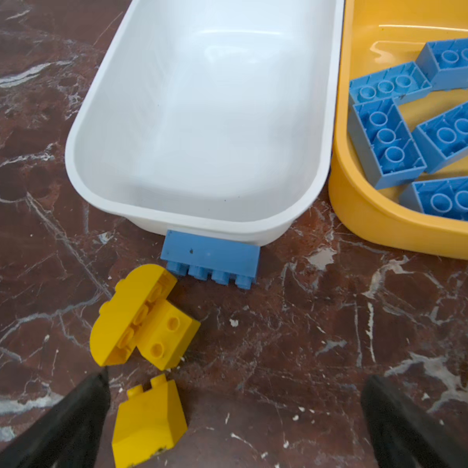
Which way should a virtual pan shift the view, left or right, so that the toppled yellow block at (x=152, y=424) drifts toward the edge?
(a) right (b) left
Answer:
(a) right
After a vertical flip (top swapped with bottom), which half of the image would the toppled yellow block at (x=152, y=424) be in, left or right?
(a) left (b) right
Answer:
(a) left
